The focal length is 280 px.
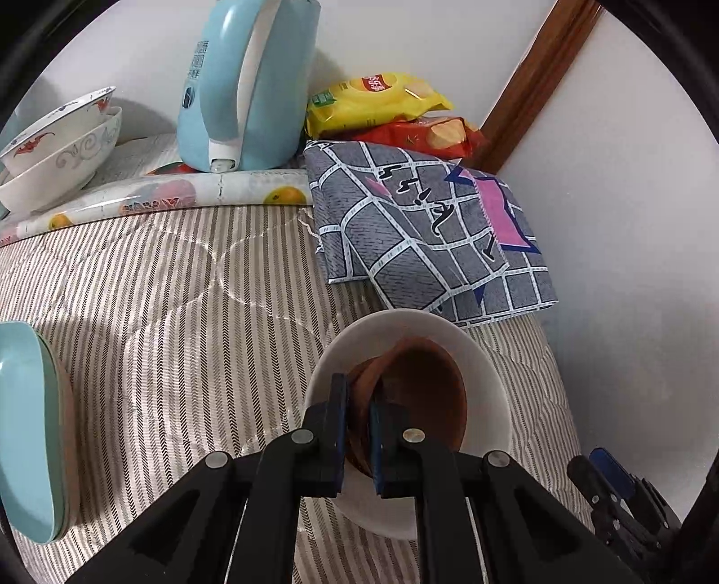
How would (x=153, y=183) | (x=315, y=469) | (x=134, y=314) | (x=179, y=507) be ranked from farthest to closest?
(x=153, y=183) → (x=134, y=314) → (x=315, y=469) → (x=179, y=507)

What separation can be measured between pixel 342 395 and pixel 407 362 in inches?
1.78

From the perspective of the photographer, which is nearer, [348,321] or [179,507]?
[179,507]

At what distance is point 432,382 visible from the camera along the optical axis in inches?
5.18

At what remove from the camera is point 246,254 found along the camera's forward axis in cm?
20.9

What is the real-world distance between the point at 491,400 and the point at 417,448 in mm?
107

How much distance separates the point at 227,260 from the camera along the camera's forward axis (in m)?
0.200

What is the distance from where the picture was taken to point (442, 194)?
245 mm

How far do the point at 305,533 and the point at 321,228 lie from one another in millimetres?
217

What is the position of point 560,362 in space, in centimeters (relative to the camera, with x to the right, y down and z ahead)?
(34.4, 8.4, 36.6)

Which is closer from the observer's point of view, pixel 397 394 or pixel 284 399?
pixel 397 394

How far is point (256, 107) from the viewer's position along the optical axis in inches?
7.29

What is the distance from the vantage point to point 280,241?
22.5 cm

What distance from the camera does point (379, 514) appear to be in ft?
0.339

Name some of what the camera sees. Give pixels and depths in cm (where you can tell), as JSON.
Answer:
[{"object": "light blue kettle", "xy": [242, 85]}, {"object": "white patterned bowl", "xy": [489, 386], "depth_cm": 15.4}, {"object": "brown bowl", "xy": [422, 395], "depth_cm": 13.3}, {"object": "folded grey checked cloth", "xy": [427, 229], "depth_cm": 23.0}, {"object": "teal plate", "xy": [27, 426]}]

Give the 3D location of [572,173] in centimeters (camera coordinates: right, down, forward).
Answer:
(34.8, -22.3, 29.9)

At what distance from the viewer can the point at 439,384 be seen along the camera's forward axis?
13.0cm

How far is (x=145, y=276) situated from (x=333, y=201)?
0.524 feet
